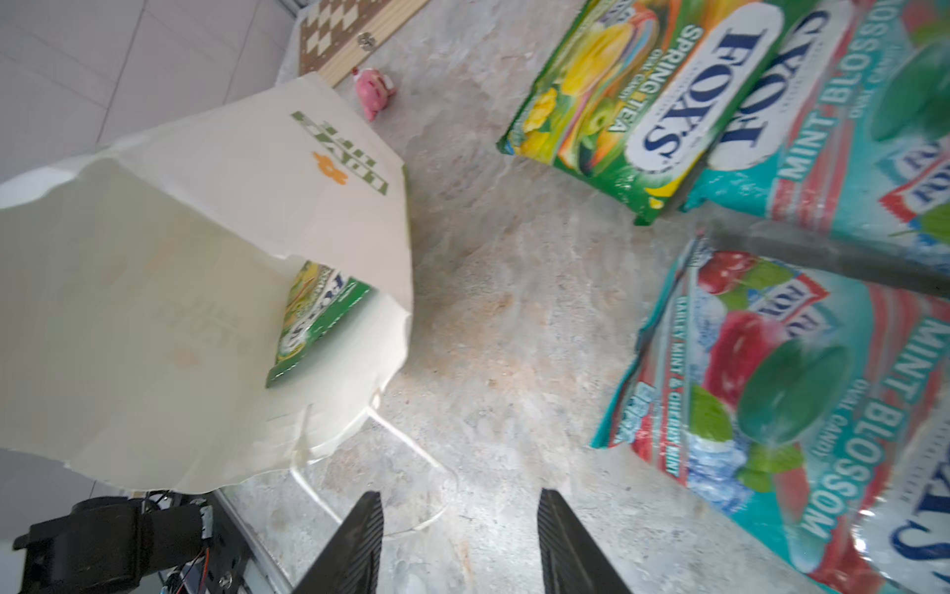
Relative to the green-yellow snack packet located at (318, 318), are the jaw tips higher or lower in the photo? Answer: Lower.
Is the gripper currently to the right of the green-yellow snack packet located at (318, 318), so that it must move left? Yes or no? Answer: Yes.
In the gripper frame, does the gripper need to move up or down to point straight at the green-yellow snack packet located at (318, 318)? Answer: down
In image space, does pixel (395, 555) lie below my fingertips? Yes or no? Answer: Yes.
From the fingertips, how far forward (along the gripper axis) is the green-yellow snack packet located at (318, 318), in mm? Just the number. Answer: 184
